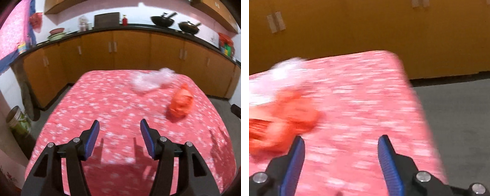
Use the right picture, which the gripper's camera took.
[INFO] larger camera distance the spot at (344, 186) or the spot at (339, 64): spot at (339, 64)
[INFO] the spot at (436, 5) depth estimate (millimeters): 860
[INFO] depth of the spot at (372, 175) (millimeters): 199
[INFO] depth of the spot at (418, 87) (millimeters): 1169
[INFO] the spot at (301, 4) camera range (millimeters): 861
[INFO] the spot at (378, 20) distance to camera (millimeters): 921
